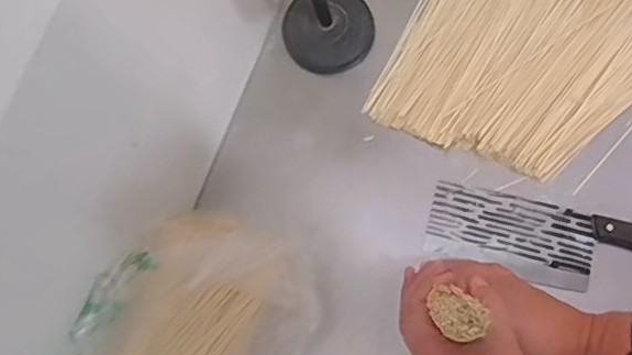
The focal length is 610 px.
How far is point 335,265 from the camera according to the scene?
69.4 centimetres

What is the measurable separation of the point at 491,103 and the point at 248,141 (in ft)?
0.963

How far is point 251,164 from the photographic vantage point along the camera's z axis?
2.477 feet

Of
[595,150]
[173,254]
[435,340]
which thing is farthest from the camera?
[595,150]

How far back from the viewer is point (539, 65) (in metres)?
0.712

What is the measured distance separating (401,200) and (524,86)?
0.201m

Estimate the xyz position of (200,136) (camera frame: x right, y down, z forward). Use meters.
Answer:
(-0.123, -0.044, 0.731)

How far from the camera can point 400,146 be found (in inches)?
28.93

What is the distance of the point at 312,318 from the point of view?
643 millimetres

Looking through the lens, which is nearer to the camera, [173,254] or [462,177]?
[173,254]

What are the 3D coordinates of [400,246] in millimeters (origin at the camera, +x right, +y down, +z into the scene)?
(99, 80, 696)

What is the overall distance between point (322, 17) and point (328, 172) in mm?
185

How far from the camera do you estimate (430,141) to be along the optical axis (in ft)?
2.373

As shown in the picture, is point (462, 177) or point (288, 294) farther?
point (462, 177)

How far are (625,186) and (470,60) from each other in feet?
0.779

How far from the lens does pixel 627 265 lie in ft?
2.204

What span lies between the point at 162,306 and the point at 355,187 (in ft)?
0.850

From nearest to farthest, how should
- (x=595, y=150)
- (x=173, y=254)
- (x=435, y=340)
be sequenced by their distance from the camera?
(x=435, y=340) < (x=173, y=254) < (x=595, y=150)

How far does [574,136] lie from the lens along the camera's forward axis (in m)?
0.690

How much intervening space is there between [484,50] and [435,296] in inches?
15.33

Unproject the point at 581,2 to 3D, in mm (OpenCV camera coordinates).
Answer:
(325, -214, 719)

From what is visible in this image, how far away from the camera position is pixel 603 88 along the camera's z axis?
695 millimetres

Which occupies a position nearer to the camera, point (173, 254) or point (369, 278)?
point (173, 254)
